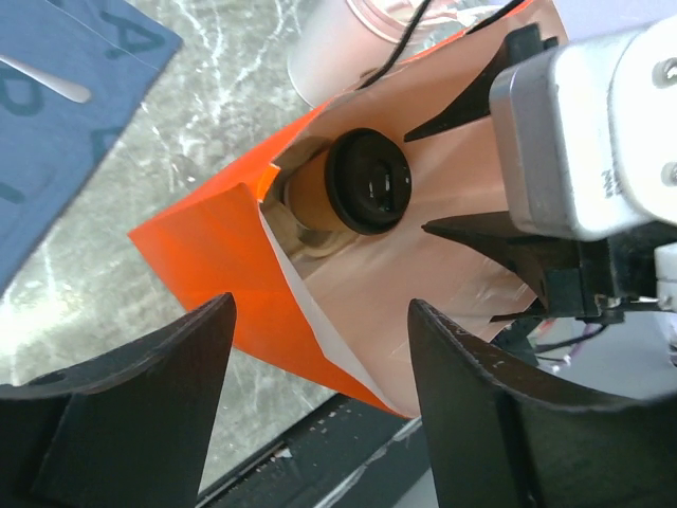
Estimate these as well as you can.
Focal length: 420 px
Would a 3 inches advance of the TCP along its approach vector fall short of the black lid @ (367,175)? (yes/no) Yes
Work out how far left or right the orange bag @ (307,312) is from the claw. Left: 0.3 inches
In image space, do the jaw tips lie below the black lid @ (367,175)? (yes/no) Yes
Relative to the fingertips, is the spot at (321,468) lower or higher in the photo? Lower
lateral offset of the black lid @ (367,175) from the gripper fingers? Right: 1.1 inches
